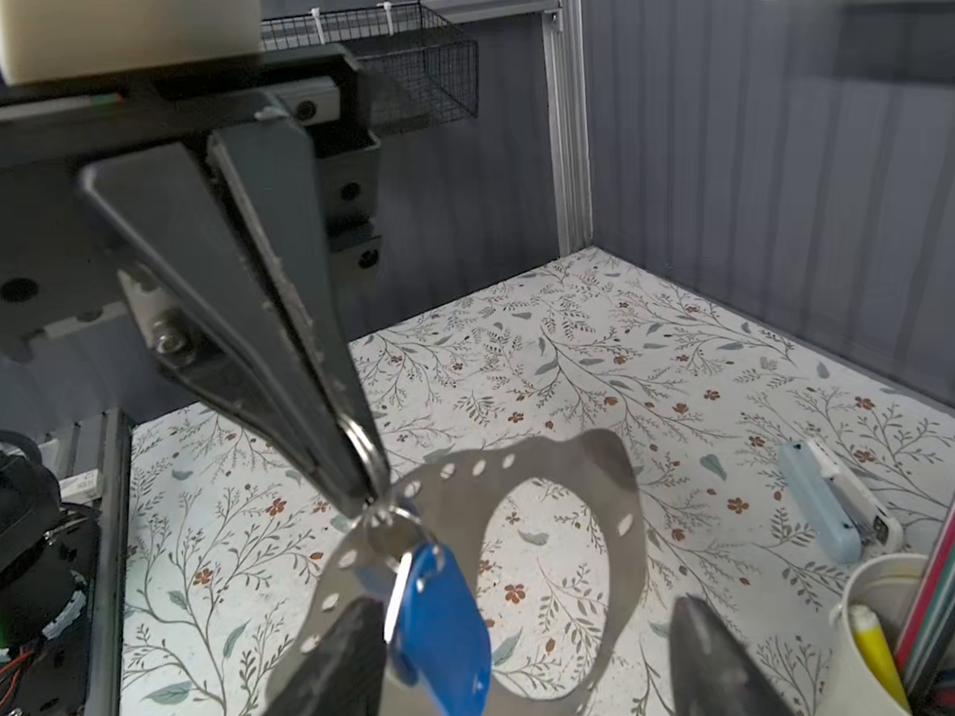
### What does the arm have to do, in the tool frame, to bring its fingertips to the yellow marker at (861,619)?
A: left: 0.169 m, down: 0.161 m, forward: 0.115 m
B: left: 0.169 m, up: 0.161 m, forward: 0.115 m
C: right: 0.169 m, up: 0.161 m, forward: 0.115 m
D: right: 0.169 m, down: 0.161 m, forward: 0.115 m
D: right: 0.169 m, down: 0.161 m, forward: 0.115 m

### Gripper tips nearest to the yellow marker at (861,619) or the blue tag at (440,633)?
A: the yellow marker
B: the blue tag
B: the blue tag

